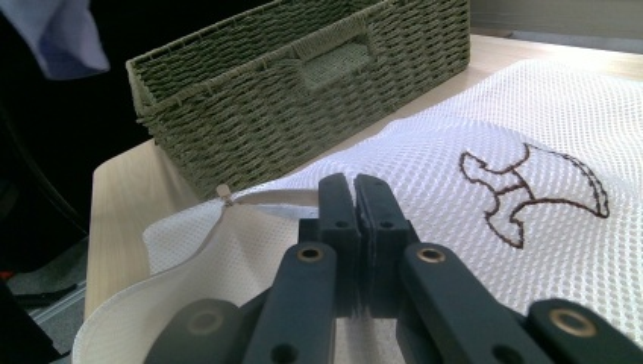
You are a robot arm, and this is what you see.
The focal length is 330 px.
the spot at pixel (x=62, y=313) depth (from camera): 1.21 m
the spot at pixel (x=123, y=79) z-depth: 0.91 m
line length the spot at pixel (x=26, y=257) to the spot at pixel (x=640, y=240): 1.49 m
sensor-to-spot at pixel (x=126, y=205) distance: 0.40 m
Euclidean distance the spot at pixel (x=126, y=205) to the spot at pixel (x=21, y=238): 1.00 m
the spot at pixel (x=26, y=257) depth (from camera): 1.09 m
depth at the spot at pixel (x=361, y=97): 0.36 m
